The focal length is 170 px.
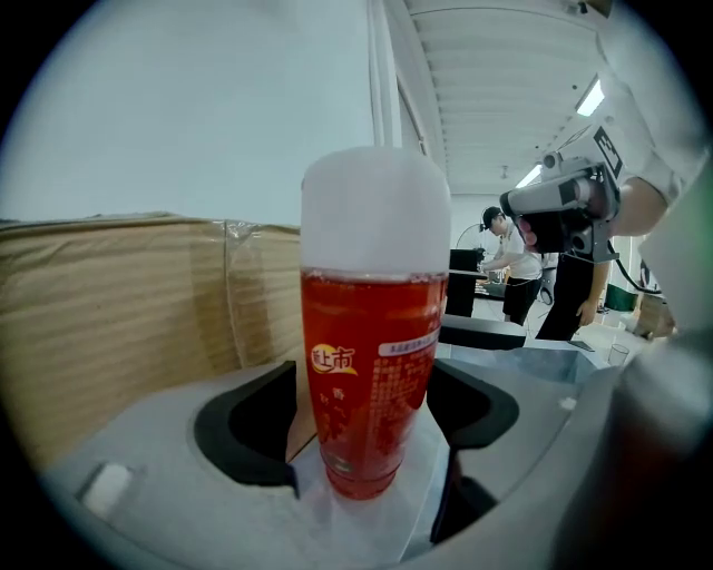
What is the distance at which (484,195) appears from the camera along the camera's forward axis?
336.3cm

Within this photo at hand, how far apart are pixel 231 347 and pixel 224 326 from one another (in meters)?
0.014

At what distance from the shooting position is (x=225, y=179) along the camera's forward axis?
0.087 metres

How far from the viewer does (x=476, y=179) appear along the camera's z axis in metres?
3.093

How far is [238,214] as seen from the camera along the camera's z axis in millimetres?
101

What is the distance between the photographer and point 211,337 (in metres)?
0.072

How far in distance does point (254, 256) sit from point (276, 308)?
0.127ft

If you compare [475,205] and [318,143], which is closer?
[318,143]

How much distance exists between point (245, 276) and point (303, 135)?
0.163m

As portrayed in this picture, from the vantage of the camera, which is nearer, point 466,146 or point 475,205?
point 466,146

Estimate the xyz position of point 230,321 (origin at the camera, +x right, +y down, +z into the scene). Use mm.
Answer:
(-73, 21, 82)

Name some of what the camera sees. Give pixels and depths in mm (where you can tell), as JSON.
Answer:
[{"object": "bottle", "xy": [373, 366], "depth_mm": 56}, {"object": "cardboard panel", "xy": [134, 300]}]

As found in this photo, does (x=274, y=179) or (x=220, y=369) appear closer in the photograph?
(x=220, y=369)

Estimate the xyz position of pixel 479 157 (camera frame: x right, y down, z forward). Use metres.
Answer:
(2.362, -2.458, 2.368)

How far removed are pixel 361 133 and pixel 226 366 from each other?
1.218 ft

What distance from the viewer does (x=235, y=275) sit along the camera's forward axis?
8.4cm

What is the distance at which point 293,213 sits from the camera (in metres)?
0.146

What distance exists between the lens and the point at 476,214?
354.1cm
